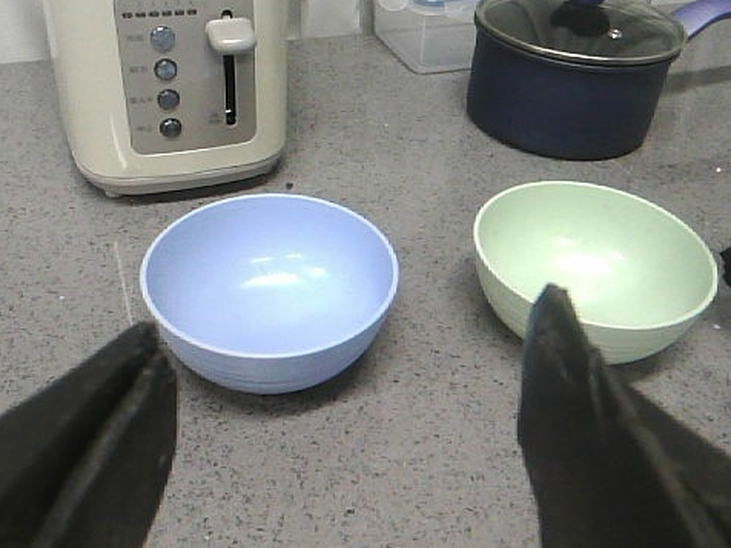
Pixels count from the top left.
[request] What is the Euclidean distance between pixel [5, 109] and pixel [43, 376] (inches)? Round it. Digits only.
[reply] 12
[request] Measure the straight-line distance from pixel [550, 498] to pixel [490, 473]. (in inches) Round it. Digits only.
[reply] 11
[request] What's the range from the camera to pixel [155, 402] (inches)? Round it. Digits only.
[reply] 4
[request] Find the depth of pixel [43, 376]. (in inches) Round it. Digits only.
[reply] 16
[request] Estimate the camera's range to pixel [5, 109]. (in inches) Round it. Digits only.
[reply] 24
